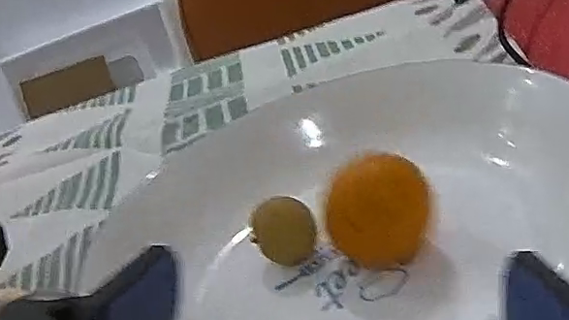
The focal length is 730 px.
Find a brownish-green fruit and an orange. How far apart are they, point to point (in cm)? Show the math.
Brownish-green fruit: at (281, 224), depth ≈ 27.9 cm
Orange: at (378, 198), depth ≈ 25.1 cm
Gap in the image plane ≈ 3.9 cm
Depth gap = 27.9 − 25.1 = 2.8 cm
Distance = √(gap in the image plane² + depth gap²) = √(3.9² + 2.8²) = 4.8 cm
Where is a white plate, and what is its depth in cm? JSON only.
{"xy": [523, 158], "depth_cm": 28.3}
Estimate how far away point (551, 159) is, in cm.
26.8
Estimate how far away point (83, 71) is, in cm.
176.1
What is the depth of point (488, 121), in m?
0.30
